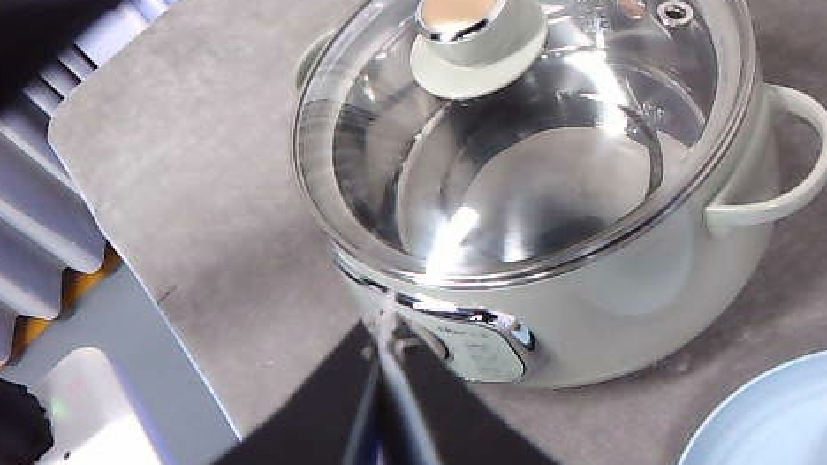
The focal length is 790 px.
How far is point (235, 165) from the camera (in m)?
0.67
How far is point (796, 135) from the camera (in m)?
0.48
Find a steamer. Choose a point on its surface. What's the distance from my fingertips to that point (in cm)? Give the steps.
Where the fingertips would meet: at (382, 336), depth ≈ 13.4 cm
Steamer: at (635, 273), depth ≈ 35.1 cm
Forward = object depth − fingertip depth = 35.1 − 13.4 = 21.7 cm
Right of the fingertips ≈ 11.1 cm
Down from the fingertips ≈ 1.4 cm
Distance = √(forward² + right² + down²) = √(21.7² + 11.1² + 1.4²) = 24.4 cm
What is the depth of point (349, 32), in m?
0.46
